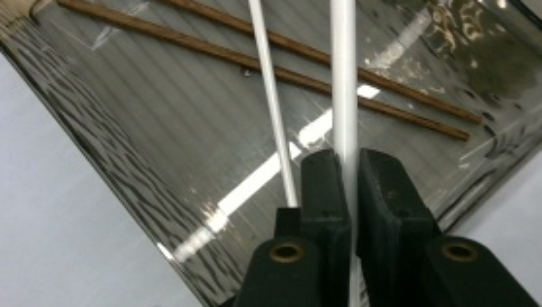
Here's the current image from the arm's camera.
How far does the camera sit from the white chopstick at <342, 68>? It's about 90 mm away.
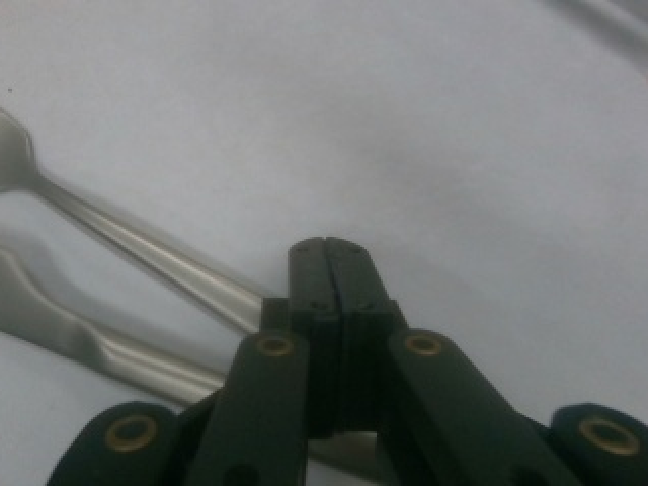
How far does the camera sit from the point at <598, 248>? It's about 127 mm away.
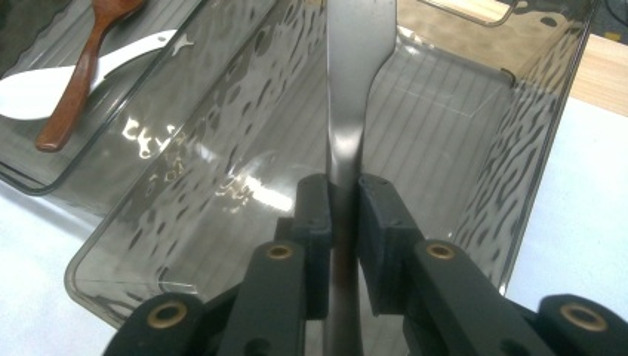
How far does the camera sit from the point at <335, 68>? It's about 82 mm away.
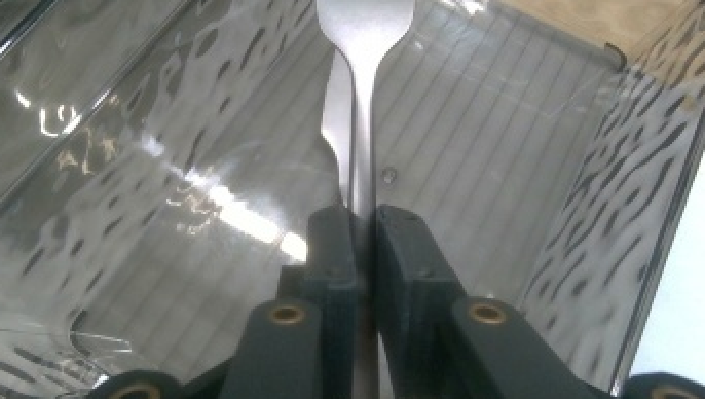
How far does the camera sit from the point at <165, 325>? It's about 169 mm away.
